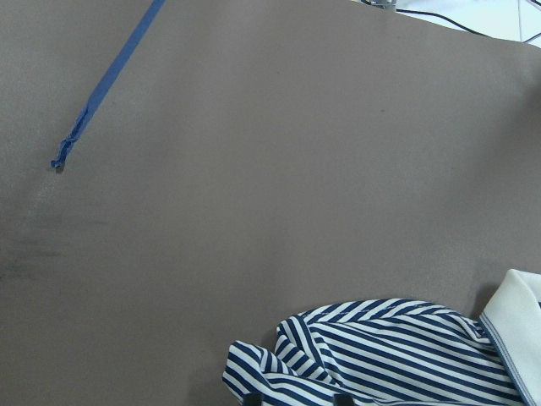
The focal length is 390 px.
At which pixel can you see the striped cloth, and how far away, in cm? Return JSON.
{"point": [389, 355], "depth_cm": 22}

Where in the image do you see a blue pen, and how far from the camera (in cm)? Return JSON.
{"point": null, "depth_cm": null}

